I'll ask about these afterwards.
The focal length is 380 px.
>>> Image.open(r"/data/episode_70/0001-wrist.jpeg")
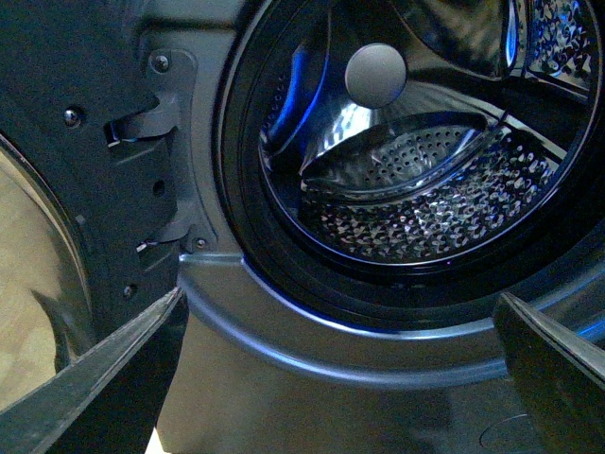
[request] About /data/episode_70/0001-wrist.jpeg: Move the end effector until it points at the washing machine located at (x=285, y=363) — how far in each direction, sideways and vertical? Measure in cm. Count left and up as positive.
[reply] [2.9, -26.5]
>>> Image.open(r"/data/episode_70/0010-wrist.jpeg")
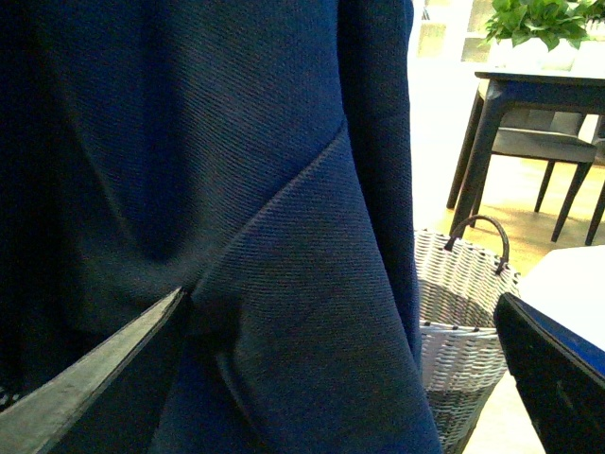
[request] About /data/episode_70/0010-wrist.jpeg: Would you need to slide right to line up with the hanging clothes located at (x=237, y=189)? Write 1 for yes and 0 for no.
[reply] 0
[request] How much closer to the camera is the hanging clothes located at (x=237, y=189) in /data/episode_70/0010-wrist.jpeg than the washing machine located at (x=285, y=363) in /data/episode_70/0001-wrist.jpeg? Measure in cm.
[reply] 33.4
